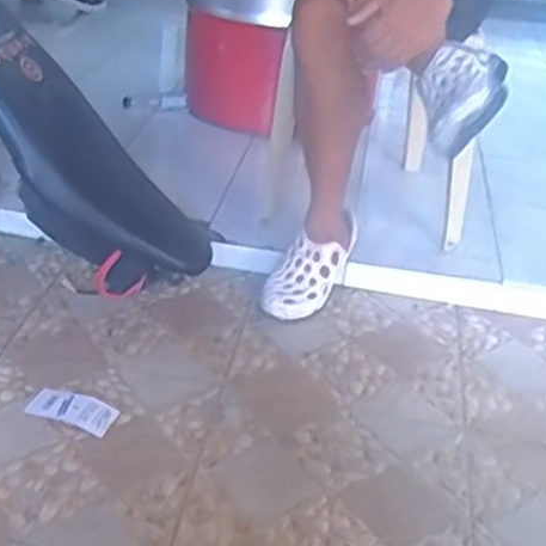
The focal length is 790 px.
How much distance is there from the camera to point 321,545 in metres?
1.093

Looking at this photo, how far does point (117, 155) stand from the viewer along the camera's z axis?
1.490 m

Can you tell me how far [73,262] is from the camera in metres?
1.678

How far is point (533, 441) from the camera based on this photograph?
52.41 inches

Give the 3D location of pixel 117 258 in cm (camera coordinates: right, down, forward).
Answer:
(-30.1, -2.7, 151.4)

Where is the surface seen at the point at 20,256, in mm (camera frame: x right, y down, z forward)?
(-546, -36, 1674)

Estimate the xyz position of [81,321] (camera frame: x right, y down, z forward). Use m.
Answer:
(-0.369, 0.095, 1.498)

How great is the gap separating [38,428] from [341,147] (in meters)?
0.728

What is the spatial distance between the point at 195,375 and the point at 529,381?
59.9 centimetres

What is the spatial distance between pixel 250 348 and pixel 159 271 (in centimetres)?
24.1

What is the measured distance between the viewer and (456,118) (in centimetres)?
107.7

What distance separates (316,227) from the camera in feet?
5.138

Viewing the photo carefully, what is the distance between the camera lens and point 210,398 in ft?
4.453

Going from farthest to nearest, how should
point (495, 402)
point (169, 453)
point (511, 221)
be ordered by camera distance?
point (511, 221) > point (495, 402) > point (169, 453)

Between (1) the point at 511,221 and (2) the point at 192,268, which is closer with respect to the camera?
(2) the point at 192,268

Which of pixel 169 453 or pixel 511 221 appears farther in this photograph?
pixel 511 221

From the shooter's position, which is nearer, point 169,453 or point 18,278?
point 169,453

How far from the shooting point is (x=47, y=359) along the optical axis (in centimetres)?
139.8

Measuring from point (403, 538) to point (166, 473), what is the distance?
1.161ft

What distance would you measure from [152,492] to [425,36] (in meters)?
0.800

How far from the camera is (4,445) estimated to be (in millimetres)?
1192

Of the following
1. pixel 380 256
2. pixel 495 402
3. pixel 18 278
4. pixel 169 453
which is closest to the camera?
pixel 169 453

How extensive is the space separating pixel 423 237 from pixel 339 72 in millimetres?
837
